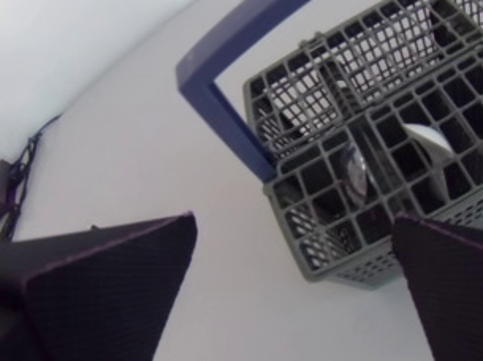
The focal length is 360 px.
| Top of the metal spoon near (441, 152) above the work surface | 139 millimeters |
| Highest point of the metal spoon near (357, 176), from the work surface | 120 millimeters |
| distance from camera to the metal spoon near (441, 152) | 158 millimeters |
